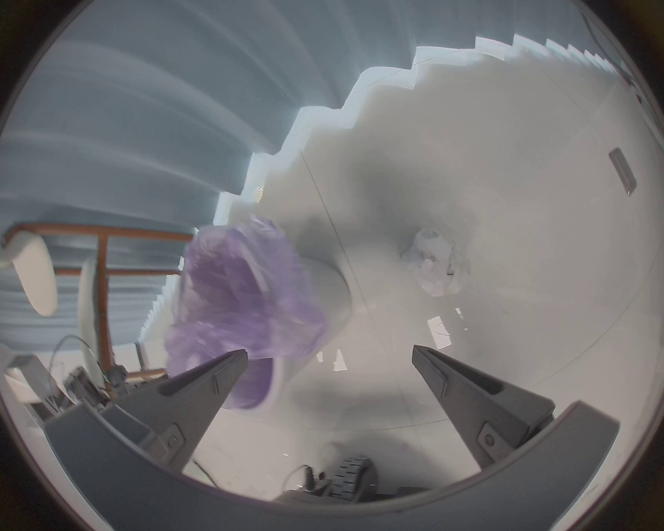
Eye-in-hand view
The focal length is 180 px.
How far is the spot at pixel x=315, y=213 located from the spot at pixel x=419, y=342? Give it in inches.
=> 13.4 inches.
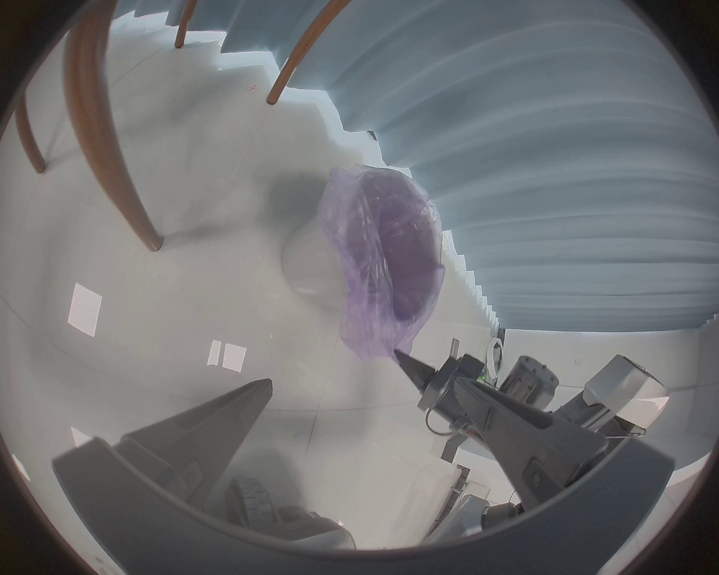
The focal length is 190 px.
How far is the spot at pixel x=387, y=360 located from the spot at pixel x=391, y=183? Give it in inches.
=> 20.8 inches.
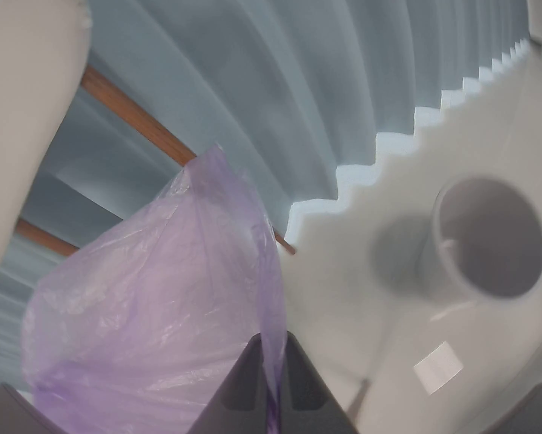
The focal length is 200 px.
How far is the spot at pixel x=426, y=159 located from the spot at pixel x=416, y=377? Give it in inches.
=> 25.0 inches.
